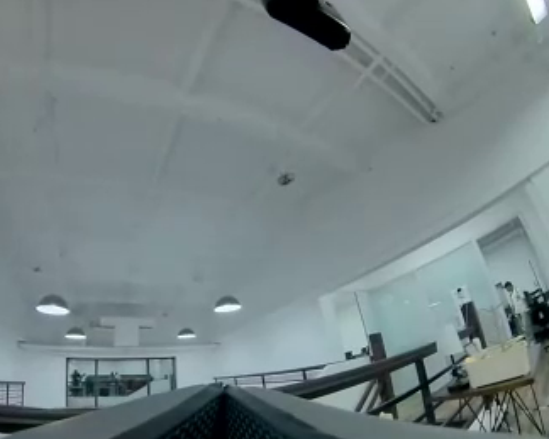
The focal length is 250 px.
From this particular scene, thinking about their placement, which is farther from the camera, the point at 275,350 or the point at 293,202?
the point at 275,350

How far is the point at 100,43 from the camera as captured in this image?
169.0 centimetres

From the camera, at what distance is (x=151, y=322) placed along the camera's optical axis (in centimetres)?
566.9

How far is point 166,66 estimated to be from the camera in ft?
6.814

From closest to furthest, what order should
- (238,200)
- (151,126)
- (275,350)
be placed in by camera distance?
(151,126) → (238,200) → (275,350)

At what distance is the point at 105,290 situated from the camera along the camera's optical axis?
16.718 feet

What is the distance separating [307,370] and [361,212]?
298.8cm

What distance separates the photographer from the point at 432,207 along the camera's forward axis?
294.4cm

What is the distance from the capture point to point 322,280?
4.049 meters

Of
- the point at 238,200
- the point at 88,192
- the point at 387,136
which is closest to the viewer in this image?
the point at 88,192

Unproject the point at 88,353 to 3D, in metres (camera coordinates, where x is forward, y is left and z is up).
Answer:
(4.860, 4.656, -3.336)

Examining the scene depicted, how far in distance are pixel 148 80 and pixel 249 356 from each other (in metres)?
6.130

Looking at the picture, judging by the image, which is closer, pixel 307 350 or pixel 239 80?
pixel 239 80

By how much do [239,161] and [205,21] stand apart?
1.701 m

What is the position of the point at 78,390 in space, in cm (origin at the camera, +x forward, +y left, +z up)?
(425.8, 471.5, -413.5)

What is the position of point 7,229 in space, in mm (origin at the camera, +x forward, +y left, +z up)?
(2815, 4247, -6)

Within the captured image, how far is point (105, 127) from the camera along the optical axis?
2359 millimetres

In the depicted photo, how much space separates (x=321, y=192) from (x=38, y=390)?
7855 millimetres

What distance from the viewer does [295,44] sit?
2.196 meters

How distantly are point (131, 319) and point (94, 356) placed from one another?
1.546 m

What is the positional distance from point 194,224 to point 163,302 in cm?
347.6

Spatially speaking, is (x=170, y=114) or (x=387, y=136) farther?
(x=387, y=136)

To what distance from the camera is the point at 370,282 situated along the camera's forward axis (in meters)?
5.162
